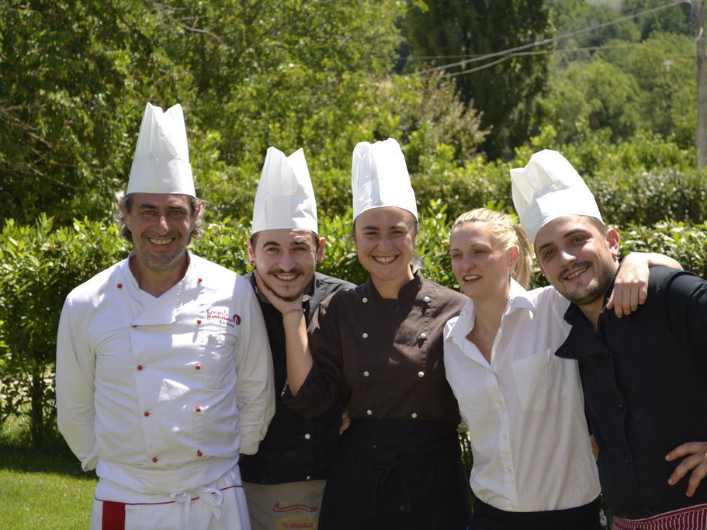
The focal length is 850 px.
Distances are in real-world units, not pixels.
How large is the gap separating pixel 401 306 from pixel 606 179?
11.2 metres

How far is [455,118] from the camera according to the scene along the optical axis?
2247 centimetres

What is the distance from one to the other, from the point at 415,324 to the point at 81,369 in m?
1.24

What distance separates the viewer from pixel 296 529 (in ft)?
11.0

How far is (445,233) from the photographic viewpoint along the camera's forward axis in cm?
562

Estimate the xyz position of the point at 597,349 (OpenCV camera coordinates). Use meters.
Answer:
(0.78, 0.27, 2.71)

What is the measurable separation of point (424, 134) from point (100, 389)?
13895 mm

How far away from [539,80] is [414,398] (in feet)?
98.0

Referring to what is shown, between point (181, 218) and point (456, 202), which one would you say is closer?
point (181, 218)

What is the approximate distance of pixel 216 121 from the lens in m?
12.2

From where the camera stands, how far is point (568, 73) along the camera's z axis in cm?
5955

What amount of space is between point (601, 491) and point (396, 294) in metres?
1.02

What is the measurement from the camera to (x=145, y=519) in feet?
9.71

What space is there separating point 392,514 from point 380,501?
62 millimetres

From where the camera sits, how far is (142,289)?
3.19m

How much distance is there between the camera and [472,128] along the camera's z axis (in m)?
23.1

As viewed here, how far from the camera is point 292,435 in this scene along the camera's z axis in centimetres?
335

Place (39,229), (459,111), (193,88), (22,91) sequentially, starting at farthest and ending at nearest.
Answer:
(459,111), (193,88), (22,91), (39,229)

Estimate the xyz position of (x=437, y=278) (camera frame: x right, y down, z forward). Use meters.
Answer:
(0.53, 0.09, 5.32)

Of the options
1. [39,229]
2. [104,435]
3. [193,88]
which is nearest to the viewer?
[104,435]

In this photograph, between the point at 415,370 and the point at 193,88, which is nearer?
the point at 415,370

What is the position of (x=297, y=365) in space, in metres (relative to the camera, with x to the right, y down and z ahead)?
(-0.21, 0.38, 3.17)

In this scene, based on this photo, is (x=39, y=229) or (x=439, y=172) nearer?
(x=39, y=229)
